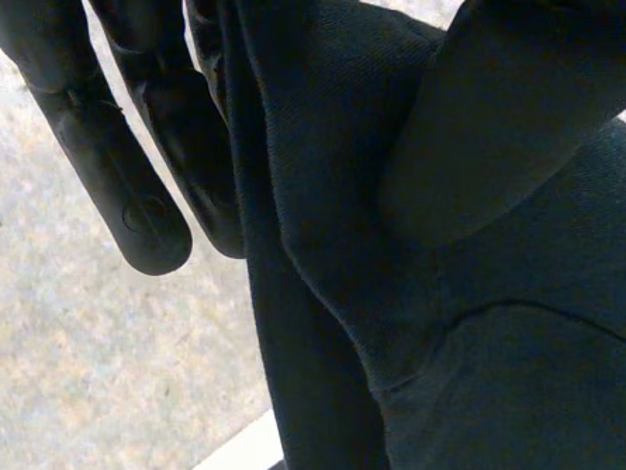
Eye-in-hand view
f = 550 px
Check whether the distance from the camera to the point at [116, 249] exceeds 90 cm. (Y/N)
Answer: N.
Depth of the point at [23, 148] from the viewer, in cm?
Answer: 63.1 cm.
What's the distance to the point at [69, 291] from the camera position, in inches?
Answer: 25.2 in.
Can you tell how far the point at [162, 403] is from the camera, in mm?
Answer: 669 mm.
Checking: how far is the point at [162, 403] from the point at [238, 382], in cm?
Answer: 9.7 cm.
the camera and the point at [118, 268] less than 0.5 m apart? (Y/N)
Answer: N.
